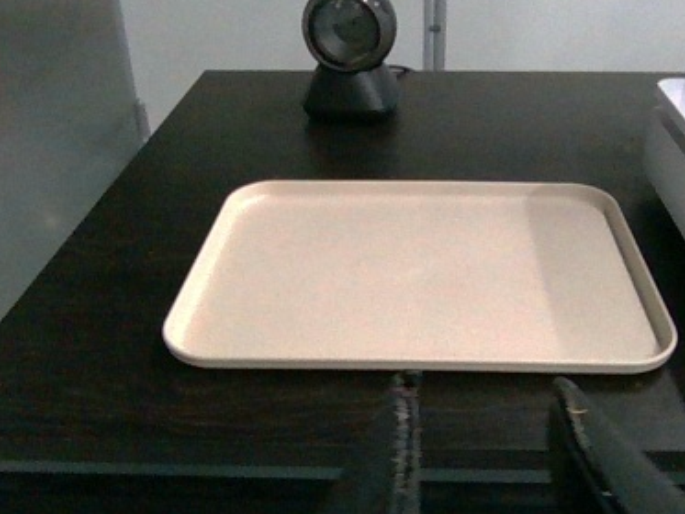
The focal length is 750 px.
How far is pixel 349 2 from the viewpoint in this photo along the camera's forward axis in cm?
70.6

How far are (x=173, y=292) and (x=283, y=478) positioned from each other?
172 millimetres

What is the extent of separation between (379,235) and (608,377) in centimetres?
20.7

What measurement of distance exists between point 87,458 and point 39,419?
35 mm

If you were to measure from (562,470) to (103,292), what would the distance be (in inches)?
18.30

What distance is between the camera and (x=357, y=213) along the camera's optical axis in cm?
58.3

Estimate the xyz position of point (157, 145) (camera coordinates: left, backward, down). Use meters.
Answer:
(0.175, -0.723, -0.107)

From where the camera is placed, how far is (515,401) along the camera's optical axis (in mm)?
402

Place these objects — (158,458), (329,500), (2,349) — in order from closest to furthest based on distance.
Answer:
1. (329,500)
2. (158,458)
3. (2,349)

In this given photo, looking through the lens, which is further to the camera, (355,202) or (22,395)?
(355,202)

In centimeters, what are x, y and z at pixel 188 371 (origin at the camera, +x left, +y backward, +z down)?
(8.8, -44.2, 6.7)

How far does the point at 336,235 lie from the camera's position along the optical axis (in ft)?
1.83

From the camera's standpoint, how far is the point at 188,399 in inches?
16.60

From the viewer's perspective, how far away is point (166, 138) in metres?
0.73

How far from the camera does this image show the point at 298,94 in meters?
0.82

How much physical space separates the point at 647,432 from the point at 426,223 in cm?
24.4

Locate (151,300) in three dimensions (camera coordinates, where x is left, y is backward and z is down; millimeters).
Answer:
(125, -505, 28)

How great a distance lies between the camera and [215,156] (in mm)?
697

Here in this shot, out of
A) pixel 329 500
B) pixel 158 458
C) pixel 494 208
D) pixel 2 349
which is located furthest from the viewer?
pixel 494 208

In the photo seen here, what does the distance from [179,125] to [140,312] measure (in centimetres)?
31.8

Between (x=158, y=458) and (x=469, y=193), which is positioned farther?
(x=469, y=193)

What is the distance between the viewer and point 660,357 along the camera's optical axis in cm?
39.9

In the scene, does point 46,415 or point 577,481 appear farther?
point 46,415
